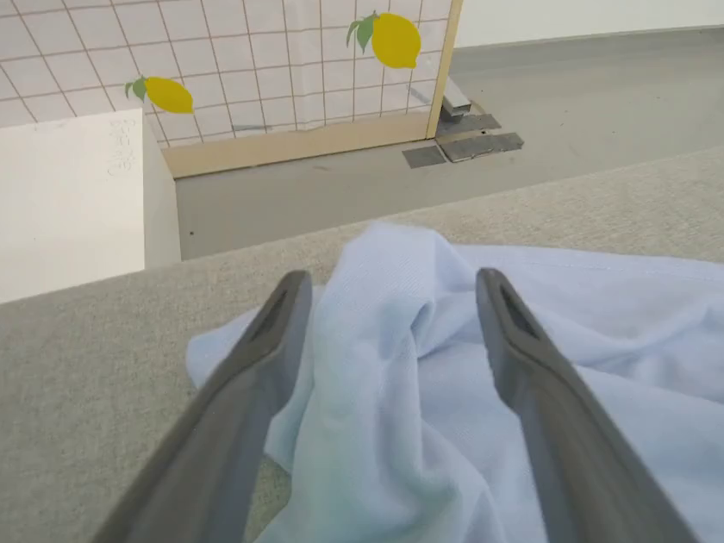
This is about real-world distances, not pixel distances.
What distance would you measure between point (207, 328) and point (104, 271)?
34.2 centimetres

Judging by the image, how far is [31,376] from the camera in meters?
0.160

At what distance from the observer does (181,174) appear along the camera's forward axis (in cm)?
69.4

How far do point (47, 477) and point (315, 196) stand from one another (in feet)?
1.999

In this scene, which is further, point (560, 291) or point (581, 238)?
point (581, 238)

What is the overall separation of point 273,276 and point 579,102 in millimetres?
966

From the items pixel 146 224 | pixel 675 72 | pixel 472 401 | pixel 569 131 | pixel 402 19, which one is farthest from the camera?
pixel 675 72

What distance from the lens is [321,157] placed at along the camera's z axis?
2.509 ft

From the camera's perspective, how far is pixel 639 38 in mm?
1092

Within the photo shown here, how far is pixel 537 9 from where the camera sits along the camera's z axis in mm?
827

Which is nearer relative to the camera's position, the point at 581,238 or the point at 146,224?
the point at 581,238

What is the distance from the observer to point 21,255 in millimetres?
453

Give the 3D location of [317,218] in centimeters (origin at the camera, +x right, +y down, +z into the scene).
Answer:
(-7.2, -8.7, 68.8)

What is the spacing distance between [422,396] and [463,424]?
0.017 m

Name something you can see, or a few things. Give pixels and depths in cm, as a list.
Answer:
- garment [393,372]: 13.3 cm
- white box [40,200]: 49.4 cm
- grey floor [608,105]: 90.8 cm

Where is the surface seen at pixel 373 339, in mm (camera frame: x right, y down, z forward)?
(4, 21, 134)

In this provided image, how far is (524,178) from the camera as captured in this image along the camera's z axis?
0.756m

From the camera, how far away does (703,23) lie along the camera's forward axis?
0.995 m
